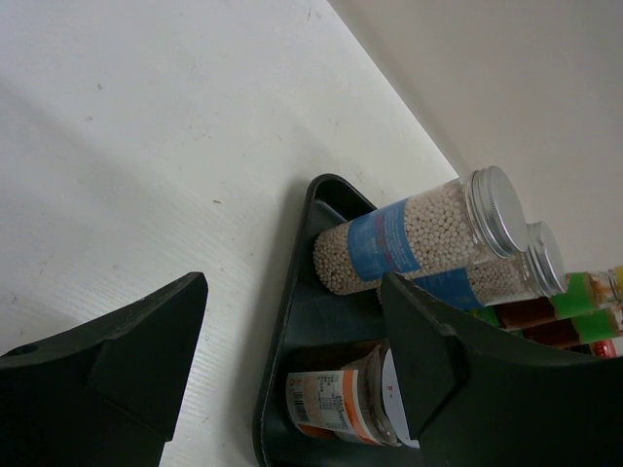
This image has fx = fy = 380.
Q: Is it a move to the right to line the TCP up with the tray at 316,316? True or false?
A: True
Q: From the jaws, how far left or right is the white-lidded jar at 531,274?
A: Right by 17.2 cm
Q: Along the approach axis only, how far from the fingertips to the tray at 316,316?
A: 6.2 cm
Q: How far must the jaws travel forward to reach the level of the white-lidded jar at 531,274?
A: 7.4 cm
